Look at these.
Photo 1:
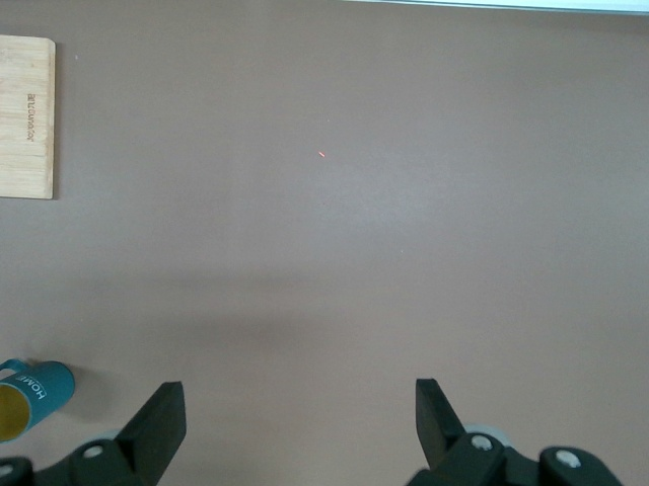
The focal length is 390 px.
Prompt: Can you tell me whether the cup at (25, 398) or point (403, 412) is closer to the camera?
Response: The cup at (25, 398).

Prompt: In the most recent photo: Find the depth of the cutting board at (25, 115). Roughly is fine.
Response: 58 centimetres.

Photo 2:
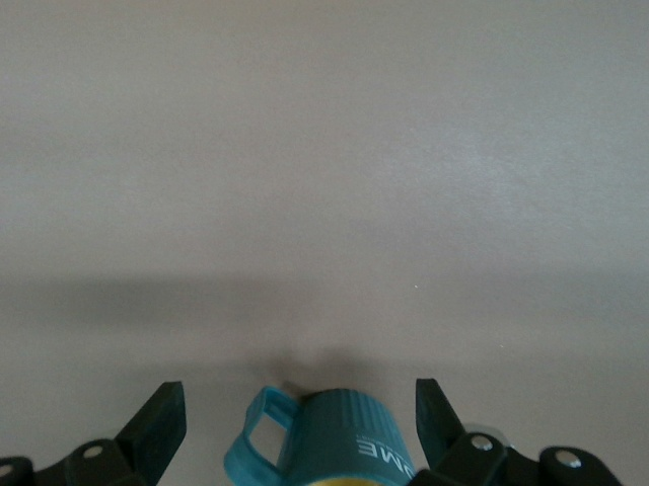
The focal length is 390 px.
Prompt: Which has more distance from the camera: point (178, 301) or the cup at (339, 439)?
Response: Point (178, 301).

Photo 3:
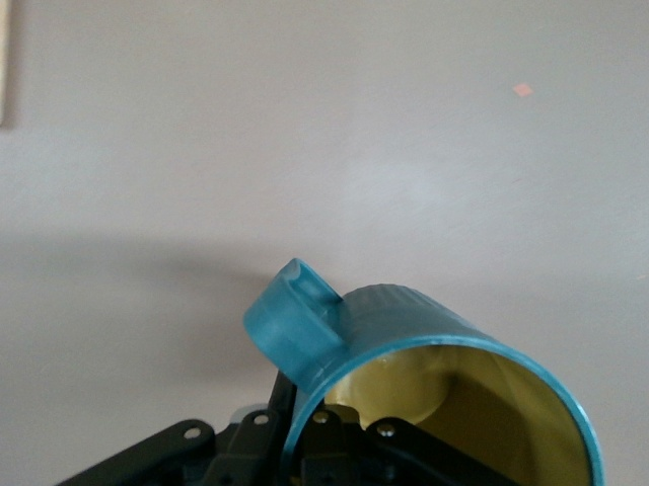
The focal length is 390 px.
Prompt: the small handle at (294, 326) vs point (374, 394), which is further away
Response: Point (374, 394).

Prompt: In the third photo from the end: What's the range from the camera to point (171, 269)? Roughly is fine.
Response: 61 centimetres.

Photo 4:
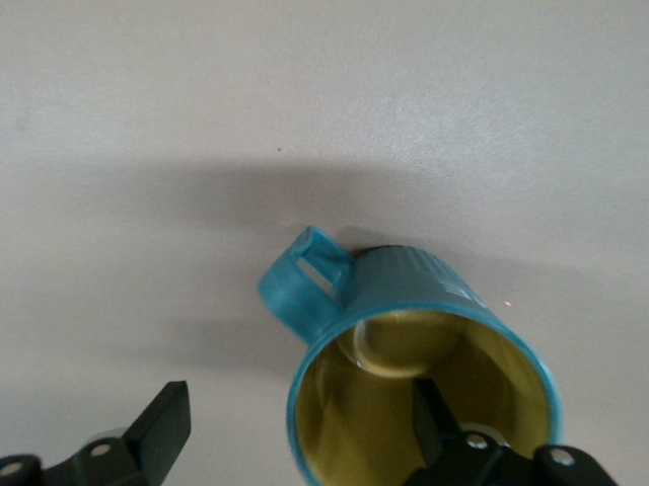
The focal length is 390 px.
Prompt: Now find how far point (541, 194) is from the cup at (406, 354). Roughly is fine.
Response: 11 centimetres.

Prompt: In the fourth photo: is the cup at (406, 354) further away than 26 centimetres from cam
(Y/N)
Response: N.

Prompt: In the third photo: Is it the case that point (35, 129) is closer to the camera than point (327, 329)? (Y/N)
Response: N.

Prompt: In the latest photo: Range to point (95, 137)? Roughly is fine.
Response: 20 centimetres.

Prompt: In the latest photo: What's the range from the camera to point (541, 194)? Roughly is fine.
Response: 19 centimetres.

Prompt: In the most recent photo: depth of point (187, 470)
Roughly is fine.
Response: 24 centimetres.

